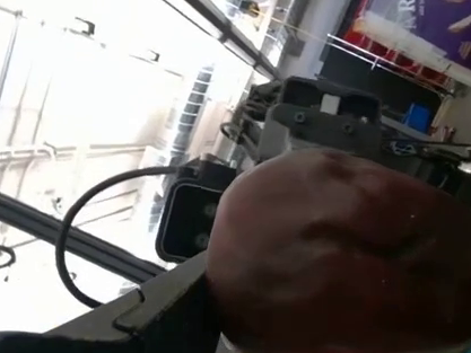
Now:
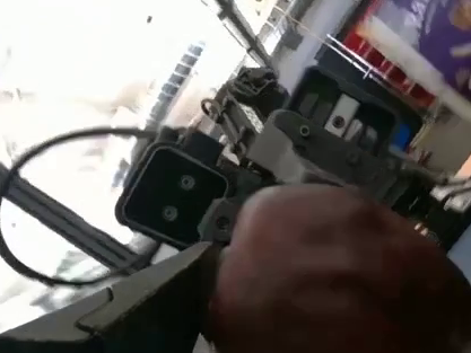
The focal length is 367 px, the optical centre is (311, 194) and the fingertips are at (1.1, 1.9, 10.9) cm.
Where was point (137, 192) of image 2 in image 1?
[170, 227]
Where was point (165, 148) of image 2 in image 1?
[184, 185]
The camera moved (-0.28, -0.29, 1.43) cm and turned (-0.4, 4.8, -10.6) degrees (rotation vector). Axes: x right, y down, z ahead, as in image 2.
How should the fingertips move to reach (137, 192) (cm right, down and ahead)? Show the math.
In image 1: (170, 227)
Lens distortion: small
Without the rotation = (170, 227) rotated by (0.4, -4.8, 10.6) degrees = (130, 195)
Disparity in x = 130 - 137 = -7 px, too small to triangulate
Estimated depth ≈ 18.8 cm
Right of the camera = (x - centre x) × depth / focal length = (137 - 311) × 18.8 / 367 = -8.9 cm
Down from the camera = (y - centre y) × depth / focal length = (192 - 194) × 18.8 / 367 = -0.1 cm
Offset = (right, down, depth) - fingertips = (-8.9, -0.1, 18.8) - (1.1, 1.9, 10.9) = (-10.0, -2.0, 7.9) cm
If I closed now, would that point be between the fingertips? no
